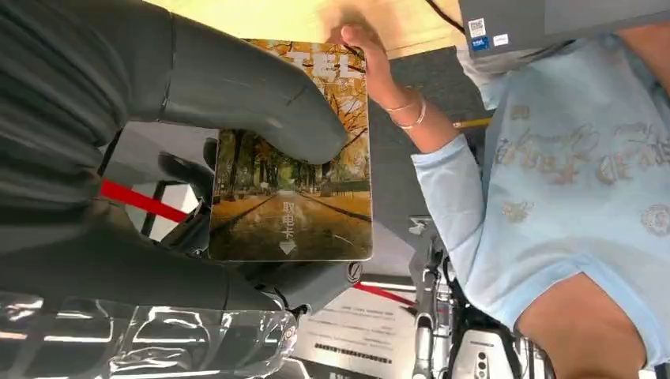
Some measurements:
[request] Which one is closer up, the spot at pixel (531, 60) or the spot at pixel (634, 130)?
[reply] The spot at pixel (634, 130).
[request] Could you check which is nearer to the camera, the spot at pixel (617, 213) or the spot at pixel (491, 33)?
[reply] The spot at pixel (491, 33).
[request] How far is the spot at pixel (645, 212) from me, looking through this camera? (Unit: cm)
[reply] 47.1 cm.
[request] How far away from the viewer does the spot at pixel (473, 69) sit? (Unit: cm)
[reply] 65.2 cm.
